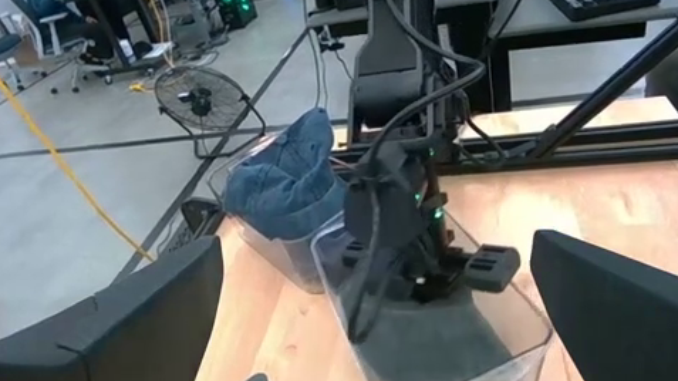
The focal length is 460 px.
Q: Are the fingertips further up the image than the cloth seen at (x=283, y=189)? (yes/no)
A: No.
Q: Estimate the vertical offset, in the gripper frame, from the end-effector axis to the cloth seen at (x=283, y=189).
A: 15.4 cm down.
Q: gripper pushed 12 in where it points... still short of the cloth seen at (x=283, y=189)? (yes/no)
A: Yes
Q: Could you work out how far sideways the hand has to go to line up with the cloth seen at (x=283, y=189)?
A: 6.5 cm left.
